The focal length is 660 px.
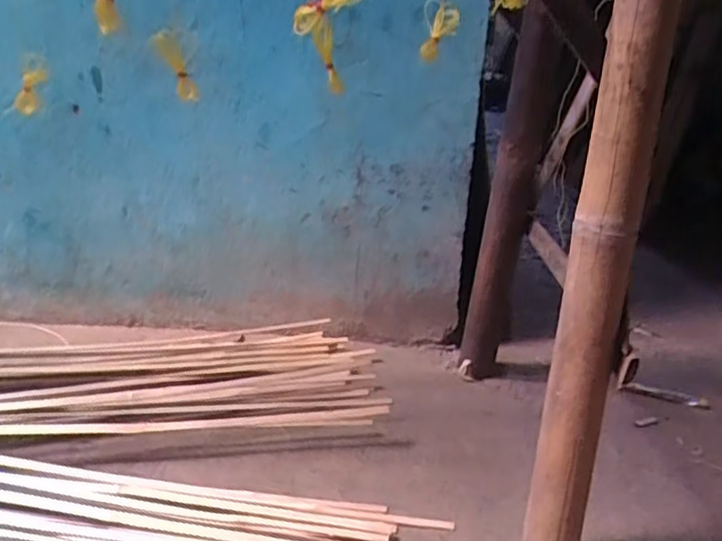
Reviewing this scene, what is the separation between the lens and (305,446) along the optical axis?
91.4cm

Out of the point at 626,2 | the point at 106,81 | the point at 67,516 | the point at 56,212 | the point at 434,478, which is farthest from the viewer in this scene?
the point at 56,212

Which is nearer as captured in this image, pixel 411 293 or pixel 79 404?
pixel 79 404

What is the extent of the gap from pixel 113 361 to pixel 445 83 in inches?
24.56

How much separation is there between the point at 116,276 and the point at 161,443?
0.380 m

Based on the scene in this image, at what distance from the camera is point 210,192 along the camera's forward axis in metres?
1.064

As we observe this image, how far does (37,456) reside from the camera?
2.737 feet

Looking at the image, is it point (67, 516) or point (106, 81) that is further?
point (106, 81)

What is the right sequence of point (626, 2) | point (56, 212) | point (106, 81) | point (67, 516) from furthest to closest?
point (56, 212) > point (106, 81) > point (67, 516) > point (626, 2)

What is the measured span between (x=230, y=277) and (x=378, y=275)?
9.97 inches

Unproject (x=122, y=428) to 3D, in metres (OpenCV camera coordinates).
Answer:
(-0.312, 0.207, 0.873)

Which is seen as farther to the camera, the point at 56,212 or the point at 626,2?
the point at 56,212

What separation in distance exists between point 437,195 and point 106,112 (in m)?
0.527

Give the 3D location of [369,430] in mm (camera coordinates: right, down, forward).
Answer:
(12, 228, 940)

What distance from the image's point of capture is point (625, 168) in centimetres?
58.4

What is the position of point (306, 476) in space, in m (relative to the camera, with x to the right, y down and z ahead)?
(-0.072, 0.269, 0.864)

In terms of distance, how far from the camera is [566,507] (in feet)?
2.264

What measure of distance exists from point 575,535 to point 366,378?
42.9cm

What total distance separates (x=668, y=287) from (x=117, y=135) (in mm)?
1216

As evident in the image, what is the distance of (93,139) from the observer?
41.03 inches

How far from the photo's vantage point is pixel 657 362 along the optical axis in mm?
1158

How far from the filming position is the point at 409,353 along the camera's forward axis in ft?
3.851

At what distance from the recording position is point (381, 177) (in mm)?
1053
